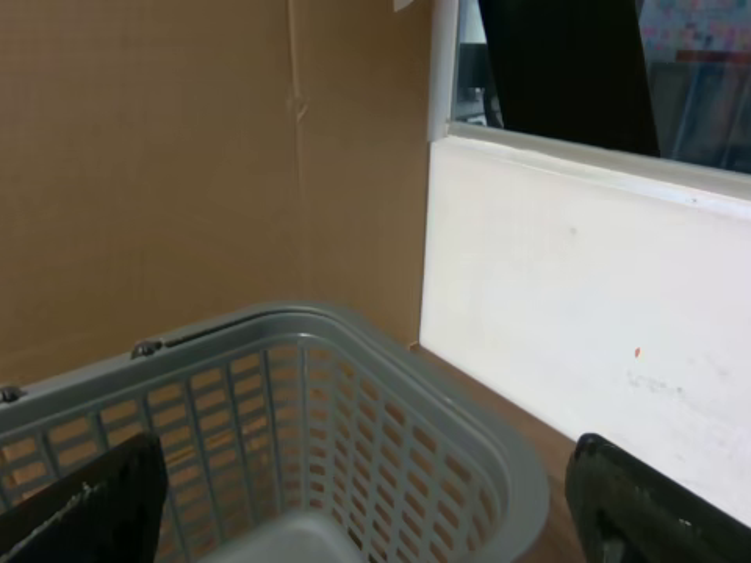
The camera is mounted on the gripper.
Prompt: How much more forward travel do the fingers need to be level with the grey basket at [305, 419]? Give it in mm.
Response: 314 mm.

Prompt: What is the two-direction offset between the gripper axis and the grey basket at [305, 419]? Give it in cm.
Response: Left: 5.6 cm, down: 26.6 cm.

